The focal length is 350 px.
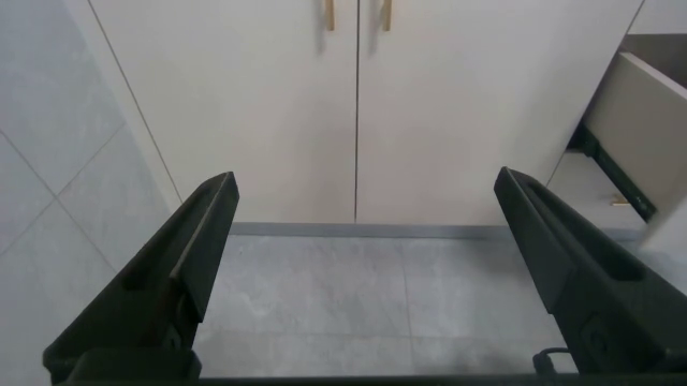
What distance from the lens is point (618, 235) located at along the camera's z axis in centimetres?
87.1

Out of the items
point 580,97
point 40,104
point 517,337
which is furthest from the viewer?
point 517,337

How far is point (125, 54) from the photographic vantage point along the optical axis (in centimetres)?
55.3

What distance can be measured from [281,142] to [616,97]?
0.574m

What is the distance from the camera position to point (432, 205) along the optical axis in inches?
31.49

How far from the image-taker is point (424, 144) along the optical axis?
0.672 metres

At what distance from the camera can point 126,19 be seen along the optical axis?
0.515 metres

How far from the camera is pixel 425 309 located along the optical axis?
0.809 metres

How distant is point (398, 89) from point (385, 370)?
55.5 cm

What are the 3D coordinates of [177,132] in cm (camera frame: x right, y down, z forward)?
(-31.3, -12.1, 65.9)

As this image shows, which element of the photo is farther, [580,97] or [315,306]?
[315,306]

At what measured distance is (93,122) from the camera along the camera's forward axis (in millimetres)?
559

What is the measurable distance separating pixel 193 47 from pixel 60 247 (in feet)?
1.175

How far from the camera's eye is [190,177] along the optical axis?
0.743 meters

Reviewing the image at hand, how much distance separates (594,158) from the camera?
612 mm

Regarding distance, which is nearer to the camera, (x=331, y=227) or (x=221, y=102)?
(x=221, y=102)

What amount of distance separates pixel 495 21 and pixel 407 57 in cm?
13.5

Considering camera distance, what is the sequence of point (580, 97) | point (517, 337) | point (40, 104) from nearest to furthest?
point (40, 104)
point (580, 97)
point (517, 337)

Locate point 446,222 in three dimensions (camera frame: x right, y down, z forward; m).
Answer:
(0.251, 0.064, 0.842)

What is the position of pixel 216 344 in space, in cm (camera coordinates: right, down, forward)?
(-27.5, 32.6, 75.5)

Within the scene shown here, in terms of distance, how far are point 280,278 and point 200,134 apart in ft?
1.341

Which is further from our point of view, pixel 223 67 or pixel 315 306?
pixel 315 306

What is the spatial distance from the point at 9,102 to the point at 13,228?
156mm
